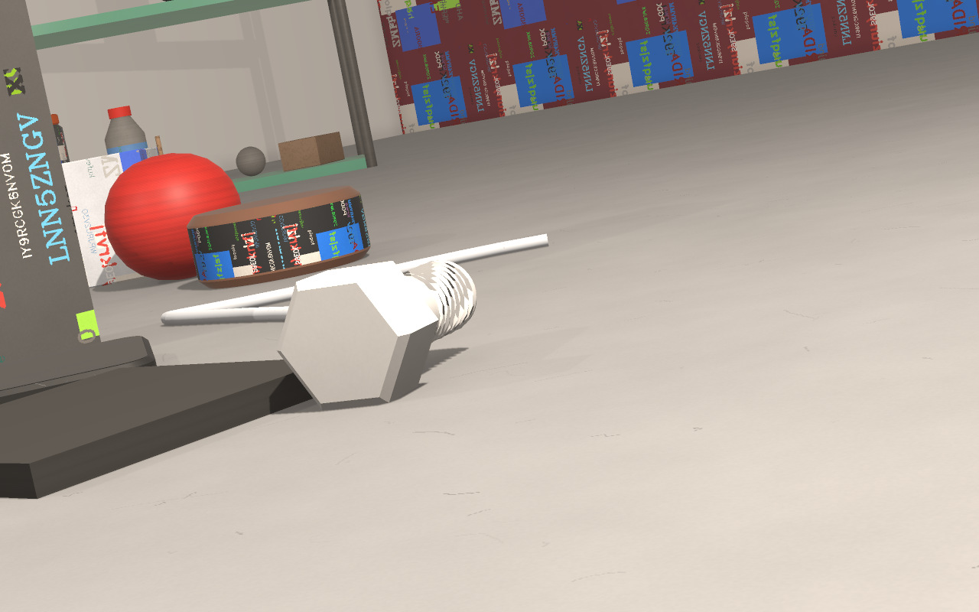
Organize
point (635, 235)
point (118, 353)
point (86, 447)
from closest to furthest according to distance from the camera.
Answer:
point (86, 447) → point (118, 353) → point (635, 235)

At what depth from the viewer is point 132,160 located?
91.3cm

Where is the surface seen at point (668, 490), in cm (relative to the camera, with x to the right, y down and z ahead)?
(2.8, 2.9, 25.2)

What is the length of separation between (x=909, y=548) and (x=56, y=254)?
449 millimetres

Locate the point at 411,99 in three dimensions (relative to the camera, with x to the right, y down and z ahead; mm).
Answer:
(-225, -598, 4641)

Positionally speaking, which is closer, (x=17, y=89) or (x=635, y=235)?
(x=17, y=89)

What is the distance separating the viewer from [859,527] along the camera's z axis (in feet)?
0.706

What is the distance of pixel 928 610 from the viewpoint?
0.181 meters

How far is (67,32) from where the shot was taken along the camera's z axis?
2136mm

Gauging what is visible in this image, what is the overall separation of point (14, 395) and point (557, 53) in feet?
12.835

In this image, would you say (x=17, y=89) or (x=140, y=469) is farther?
(x=17, y=89)

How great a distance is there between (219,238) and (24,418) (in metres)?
0.344

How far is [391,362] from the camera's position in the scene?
0.370 meters

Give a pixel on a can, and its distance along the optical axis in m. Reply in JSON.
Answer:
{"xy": [278, 237], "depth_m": 0.738}

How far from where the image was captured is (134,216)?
2.698 ft

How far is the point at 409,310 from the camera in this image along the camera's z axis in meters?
0.375

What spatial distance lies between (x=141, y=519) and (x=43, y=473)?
49mm

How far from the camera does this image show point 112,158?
91.1 cm
